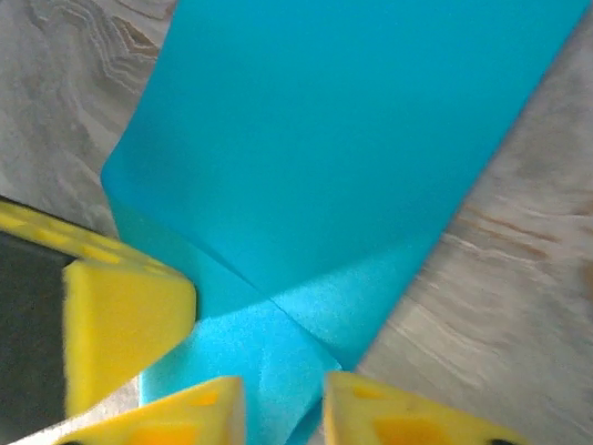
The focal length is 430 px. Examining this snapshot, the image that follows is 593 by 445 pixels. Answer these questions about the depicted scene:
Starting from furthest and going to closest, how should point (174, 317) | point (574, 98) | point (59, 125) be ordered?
point (59, 125), point (174, 317), point (574, 98)

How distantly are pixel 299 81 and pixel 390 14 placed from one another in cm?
2.6

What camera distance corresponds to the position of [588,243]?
0.271ft

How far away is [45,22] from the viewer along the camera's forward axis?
156 mm

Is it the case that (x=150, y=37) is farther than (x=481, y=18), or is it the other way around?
(x=150, y=37)

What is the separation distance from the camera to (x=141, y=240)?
0.133 metres

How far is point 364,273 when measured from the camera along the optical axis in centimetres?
10.2

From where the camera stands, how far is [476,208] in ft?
0.300

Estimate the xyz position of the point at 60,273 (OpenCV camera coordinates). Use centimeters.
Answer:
(-4.9, 1.1, 8.8)

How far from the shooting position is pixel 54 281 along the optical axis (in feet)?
0.287

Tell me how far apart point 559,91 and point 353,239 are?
0.051m

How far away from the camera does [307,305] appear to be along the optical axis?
0.108 m

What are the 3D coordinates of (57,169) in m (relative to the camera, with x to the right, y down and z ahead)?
(-0.087, -0.019, 0.153)

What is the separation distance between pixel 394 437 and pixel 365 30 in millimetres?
86

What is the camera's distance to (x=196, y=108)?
12.4cm

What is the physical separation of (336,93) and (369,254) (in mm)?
39

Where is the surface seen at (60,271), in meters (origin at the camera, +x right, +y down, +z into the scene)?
(-0.049, 0.010, 0.088)

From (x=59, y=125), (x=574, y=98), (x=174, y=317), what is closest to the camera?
(x=574, y=98)

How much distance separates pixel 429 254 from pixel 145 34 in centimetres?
10.7

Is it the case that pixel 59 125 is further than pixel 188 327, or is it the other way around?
pixel 59 125

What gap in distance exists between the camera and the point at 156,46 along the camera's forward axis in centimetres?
13.2

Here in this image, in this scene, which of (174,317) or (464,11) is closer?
(464,11)
